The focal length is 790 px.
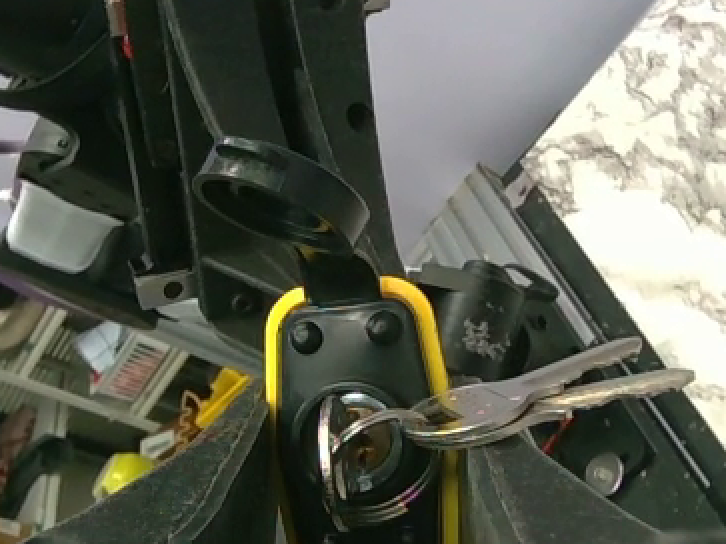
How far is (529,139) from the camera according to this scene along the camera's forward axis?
2.594ft

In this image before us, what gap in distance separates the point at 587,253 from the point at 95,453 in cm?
239.7

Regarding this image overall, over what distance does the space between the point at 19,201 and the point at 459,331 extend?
27.4 centimetres

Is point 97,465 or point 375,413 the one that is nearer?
point 375,413

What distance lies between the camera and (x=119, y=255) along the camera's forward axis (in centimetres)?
55.5

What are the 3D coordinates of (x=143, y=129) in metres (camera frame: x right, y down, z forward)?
(-0.060, -0.039, 0.218)

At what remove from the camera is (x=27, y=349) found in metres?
2.333

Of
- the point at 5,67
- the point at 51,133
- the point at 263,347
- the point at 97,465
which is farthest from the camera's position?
the point at 97,465

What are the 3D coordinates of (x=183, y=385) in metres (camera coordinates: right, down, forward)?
(-0.569, 0.360, 2.518)

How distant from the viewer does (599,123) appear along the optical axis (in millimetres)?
671

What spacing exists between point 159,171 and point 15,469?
8.448ft

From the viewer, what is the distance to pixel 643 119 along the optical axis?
62.5 centimetres

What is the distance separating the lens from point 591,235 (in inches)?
24.42

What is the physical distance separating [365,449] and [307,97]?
0.353 ft

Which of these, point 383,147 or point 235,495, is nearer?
point 235,495

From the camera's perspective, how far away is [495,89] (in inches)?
29.60

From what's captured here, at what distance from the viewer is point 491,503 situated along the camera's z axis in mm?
91

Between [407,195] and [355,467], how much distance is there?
68.9 cm

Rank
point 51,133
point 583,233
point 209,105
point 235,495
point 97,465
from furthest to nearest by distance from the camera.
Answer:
1. point 97,465
2. point 583,233
3. point 51,133
4. point 209,105
5. point 235,495

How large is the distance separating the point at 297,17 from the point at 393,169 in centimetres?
58.7

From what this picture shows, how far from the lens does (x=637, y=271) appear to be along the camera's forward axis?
0.564 m

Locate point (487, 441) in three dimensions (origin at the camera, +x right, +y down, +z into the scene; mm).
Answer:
(18, 24, 110)
